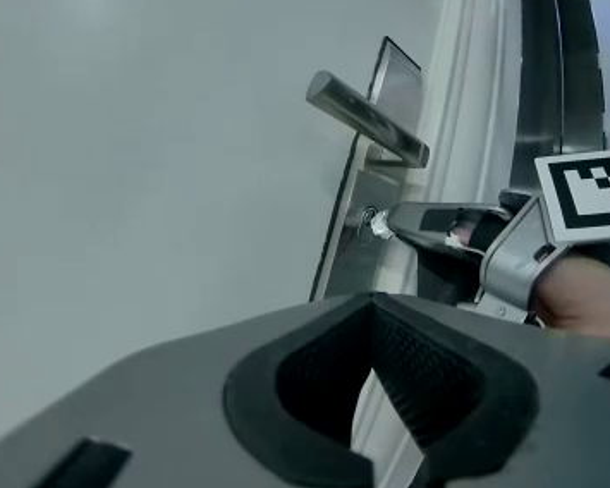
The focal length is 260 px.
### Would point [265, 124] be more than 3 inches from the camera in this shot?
Yep

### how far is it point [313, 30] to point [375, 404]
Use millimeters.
I'd say 419 millimeters.

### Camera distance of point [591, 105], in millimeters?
Estimated at 319 millimeters.

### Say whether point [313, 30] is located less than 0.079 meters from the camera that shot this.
Nope

